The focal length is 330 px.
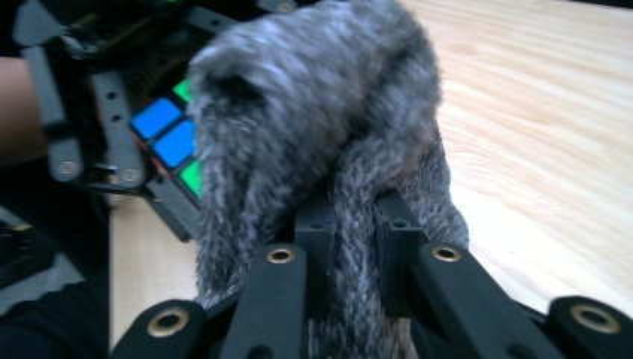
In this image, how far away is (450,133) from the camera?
0.917ft

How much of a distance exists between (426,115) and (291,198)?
0.04 metres

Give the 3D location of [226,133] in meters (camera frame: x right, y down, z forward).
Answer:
(-0.022, -0.011, 0.080)

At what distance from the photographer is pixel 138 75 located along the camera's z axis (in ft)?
0.43

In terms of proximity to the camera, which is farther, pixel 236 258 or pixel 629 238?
pixel 629 238

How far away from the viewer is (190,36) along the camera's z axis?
14.4cm

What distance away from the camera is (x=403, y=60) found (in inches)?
3.60

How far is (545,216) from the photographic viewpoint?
0.20 metres

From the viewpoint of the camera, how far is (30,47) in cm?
11.8

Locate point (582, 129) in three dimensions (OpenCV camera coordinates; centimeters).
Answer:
(21.1, -3.9, 25.4)

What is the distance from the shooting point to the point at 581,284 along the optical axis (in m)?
0.17

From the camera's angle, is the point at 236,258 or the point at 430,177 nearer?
the point at 236,258

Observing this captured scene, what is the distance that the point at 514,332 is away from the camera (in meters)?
0.05

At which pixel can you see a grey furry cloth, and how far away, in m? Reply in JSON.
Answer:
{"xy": [321, 135], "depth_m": 0.081}

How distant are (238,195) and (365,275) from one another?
0.04 meters

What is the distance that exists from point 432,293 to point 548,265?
0.541ft

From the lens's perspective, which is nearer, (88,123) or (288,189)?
(288,189)

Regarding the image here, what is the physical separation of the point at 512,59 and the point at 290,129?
370 mm
